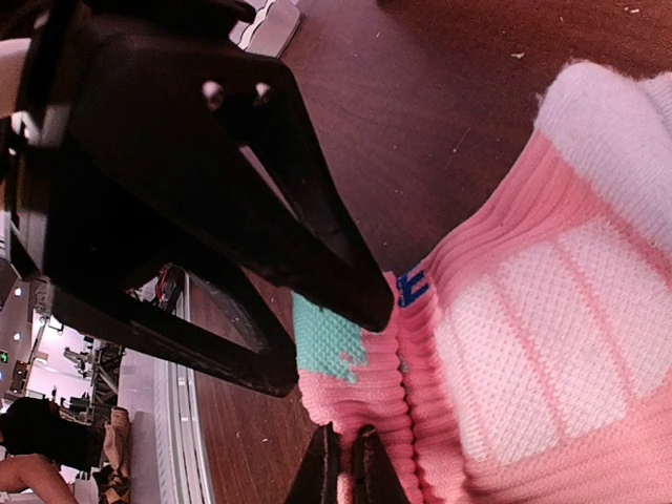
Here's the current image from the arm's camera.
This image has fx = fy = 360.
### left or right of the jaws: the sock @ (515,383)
right

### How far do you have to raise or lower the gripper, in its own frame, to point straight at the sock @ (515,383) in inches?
1.5 up

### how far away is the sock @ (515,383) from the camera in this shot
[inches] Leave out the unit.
2.4

